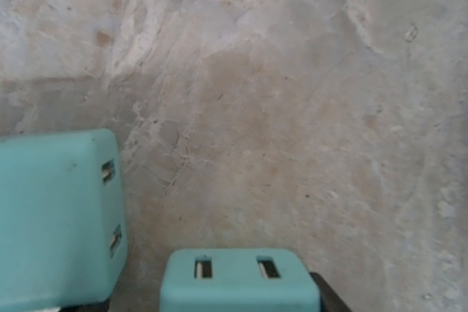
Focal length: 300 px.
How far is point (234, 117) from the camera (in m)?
0.096
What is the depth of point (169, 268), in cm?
8.5
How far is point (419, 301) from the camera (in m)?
0.097
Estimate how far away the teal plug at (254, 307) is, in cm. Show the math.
Actual span ~ 4.0 cm
Edges: (159, 307), (320, 307)
Apparent span = 320 - 159 = 161 px
Distance from the camera = focal length * actual span / apparent span = 300 * 4.0 / 161 = 7.5 cm
